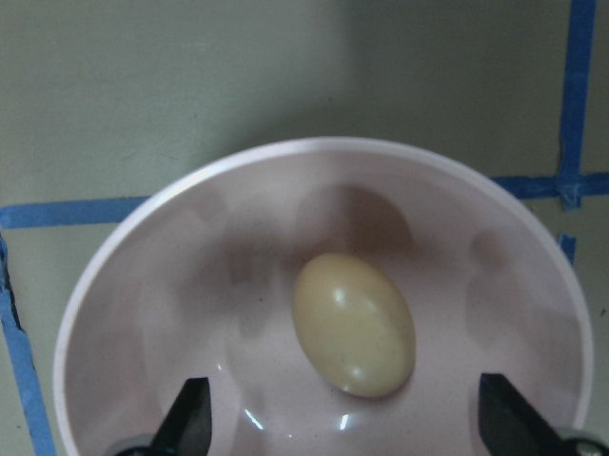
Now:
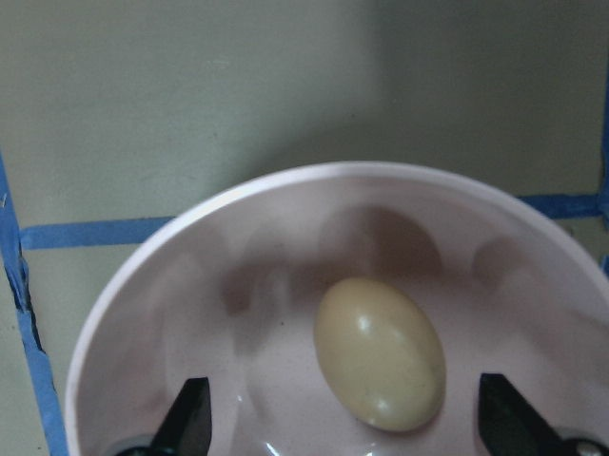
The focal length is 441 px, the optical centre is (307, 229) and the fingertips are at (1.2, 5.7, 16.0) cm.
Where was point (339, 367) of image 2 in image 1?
[316, 337]
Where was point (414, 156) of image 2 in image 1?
[387, 138]
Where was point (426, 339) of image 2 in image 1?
[397, 309]
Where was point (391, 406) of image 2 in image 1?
[365, 372]
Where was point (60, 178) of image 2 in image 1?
[39, 157]
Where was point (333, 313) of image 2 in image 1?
[310, 287]
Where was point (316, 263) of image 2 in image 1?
[294, 241]
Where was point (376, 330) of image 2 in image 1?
[350, 301]
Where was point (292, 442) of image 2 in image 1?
[271, 412]
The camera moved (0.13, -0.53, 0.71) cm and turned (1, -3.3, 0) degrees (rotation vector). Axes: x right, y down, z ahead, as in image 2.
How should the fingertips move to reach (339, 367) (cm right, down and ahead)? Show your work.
Same point in image 1: (316, 337)
Lens distortion: small
Corrected for the turn = (316, 337) rotated by (-1, 3.3, 0) degrees = (342, 346)
Shift in y = 346 - 367 = -21 px
Pixels from centre = 346 - 229 = 117 px
Depth = (focal length * move down - pixels from centre * move ahead) / shift = (441 * (-0.53) - 117 * 0.71) / (-21) = (-233.73 - 83.07) / (-21) = -316.8 / (-21) = 15.1 cm
Right of the camera = (x - centre x) * depth / focal length = (339 - 307) * 15.1 / 441 = 1.1 cm
Down from the camera = (y - centre y) * depth / focal length = (367 - 229) * 15.1 / 441 = 4.7 cm
Offset = (right, down, depth) - fingertips = (1.1, 4.7, 15.1) - (1.2, 5.7, 16.0) = (-0.1, -1.0, -0.9) cm
Between the fingers? maybe
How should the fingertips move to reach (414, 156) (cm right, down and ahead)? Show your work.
Same point in image 1: (387, 138)
Lens distortion: small
Corrected for the turn = (387, 138) rotated by (-1, 3.3, 0) degrees = (413, 145)
Shift in y = 145 - 156 = -11 px
Pixels from centre = 145 - 229 = -84 px
Depth = (focal length * move down - pixels from centre * move ahead) / shift = (441 * (-0.53) - (-84) * 0.71) / (-11) = (-233.73 - (-59.64)) / (-11) = -174.09 / (-11) = 15.8 cm
Right of the camera = (x - centre x) * depth / focal length = (414 - 307) * 15.8 / 441 = 3.8 cm
Down from the camera = (y - centre y) * depth / focal length = (156 - 229) * 15.8 / 441 = -2.6 cm
Offset = (right, down, depth) - fingertips = (3.8, -2.6, 15.8) - (1.2, 5.7, 16.0) = (2.6, -8.3, -0.2) cm
Between the fingers? no
